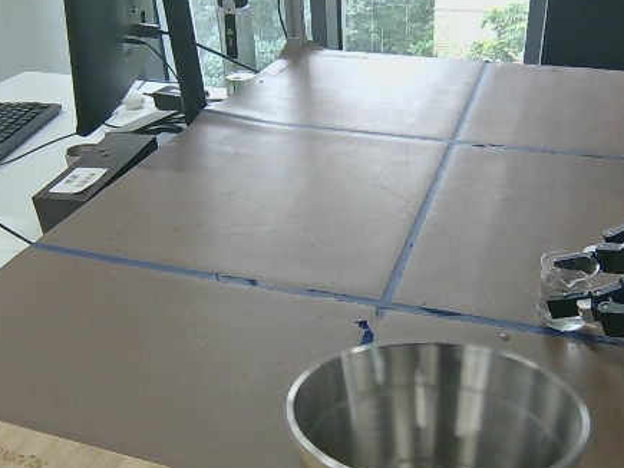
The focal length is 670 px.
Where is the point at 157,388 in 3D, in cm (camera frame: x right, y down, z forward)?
(-12.6, 12.6, 55.3)

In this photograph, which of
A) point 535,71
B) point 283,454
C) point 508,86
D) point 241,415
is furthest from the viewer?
point 535,71

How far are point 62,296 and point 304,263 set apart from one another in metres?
0.240

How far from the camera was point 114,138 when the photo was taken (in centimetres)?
110.9

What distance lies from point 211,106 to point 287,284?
52.9 cm

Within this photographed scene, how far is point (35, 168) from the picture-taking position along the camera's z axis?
46.42 inches

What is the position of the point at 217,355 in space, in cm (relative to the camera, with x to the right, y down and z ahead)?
(-8.2, 10.5, 58.4)

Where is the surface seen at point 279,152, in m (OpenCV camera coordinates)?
(-0.045, -0.113, 0.948)

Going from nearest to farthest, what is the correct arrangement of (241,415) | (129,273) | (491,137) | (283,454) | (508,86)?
(283,454) < (241,415) < (129,273) < (491,137) < (508,86)

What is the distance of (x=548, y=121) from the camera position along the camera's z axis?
39.57 inches

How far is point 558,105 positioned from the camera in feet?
3.487

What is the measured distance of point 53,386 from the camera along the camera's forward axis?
1.847ft

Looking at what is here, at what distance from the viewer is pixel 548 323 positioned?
587mm

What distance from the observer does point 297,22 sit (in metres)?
1.364

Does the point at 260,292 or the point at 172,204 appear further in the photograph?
the point at 172,204

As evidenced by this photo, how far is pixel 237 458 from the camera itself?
0.483m

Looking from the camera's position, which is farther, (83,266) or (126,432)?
(83,266)

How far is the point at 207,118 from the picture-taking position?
1073 mm

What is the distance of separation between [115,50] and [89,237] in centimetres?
37.5

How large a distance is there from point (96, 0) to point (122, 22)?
0.113 meters

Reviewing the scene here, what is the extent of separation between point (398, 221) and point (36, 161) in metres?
0.734

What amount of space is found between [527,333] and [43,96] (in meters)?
1.248

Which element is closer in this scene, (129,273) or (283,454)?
(283,454)
